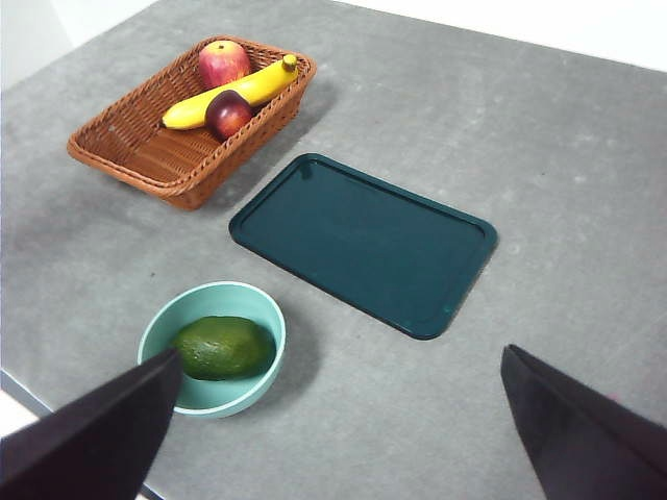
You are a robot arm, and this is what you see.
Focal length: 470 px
Should the gripper head right in the camera's view if it wants to get sideways closer to the avocado?
no

Which vertical rule-of-thirds line is the avocado farther from: right or left?
right

